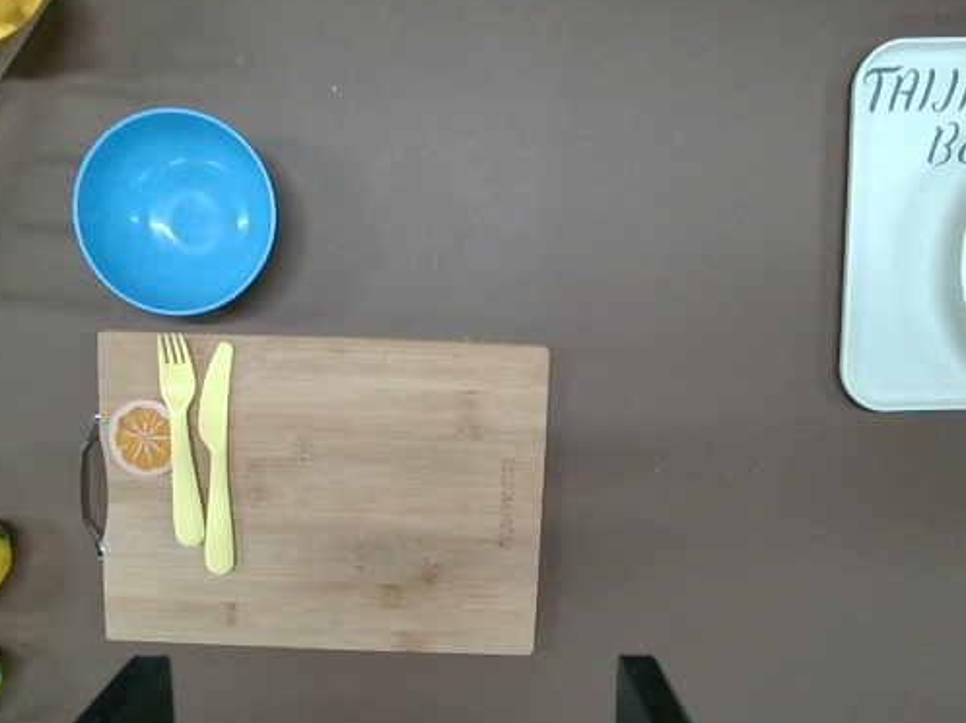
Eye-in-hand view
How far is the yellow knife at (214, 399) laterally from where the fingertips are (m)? left by 0.157 metres
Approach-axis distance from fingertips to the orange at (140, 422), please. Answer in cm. approximately 38.7 centimetres
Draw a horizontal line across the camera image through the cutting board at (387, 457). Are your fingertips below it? yes
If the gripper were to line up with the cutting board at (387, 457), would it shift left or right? left
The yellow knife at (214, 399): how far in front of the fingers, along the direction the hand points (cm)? approximately 38.7 centimetres
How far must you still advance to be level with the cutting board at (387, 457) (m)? approximately 0.392 metres
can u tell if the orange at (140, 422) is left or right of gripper left
